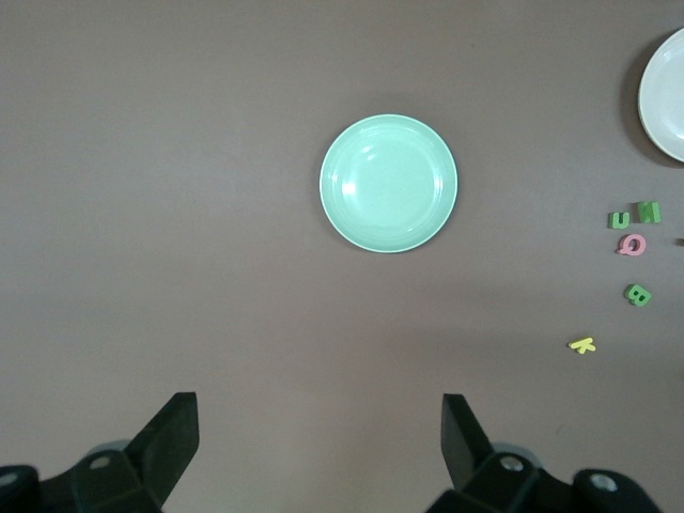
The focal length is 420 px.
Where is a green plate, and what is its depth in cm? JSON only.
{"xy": [389, 182], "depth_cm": 62.0}
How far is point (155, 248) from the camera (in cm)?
65.4
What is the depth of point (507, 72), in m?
0.604
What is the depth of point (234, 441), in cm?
67.9
